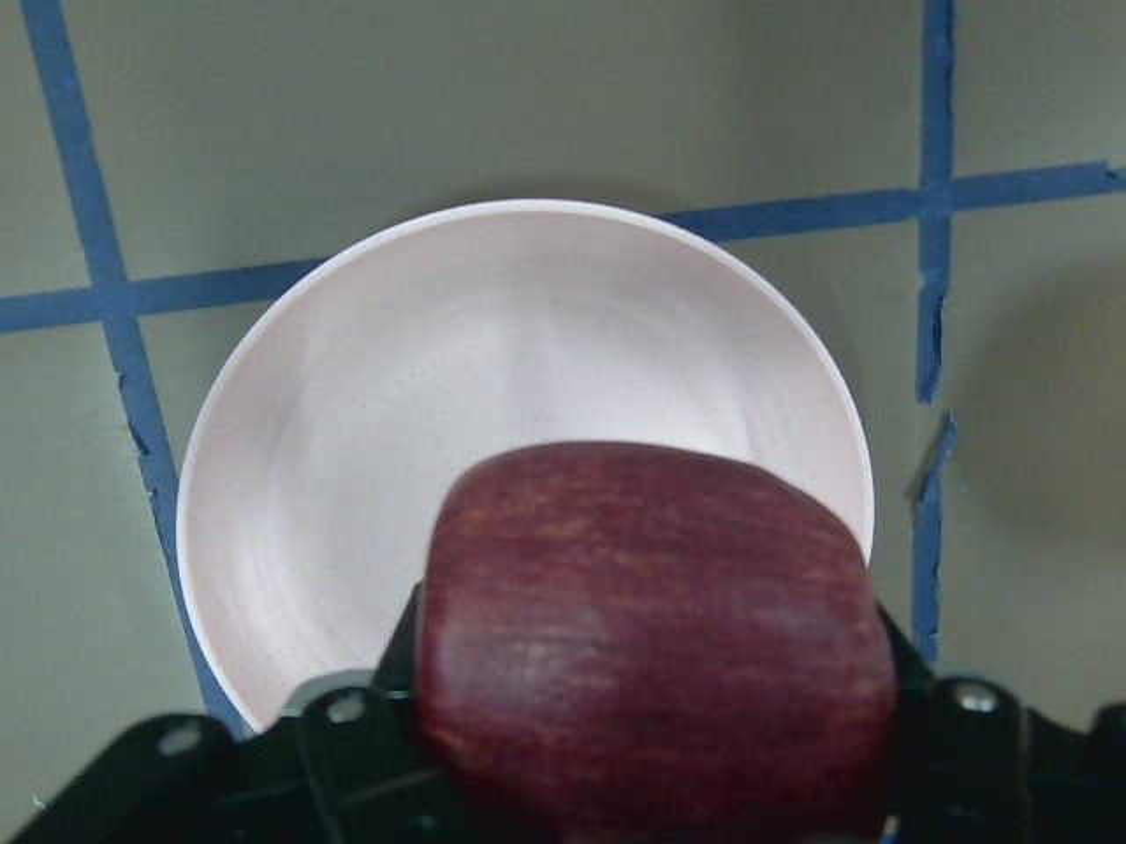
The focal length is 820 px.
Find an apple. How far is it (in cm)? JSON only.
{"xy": [655, 654], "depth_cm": 10.6}
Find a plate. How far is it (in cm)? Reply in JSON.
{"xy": [475, 333], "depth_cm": 24.0}
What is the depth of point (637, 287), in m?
0.234
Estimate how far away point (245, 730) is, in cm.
27.5
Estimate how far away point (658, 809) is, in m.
0.103
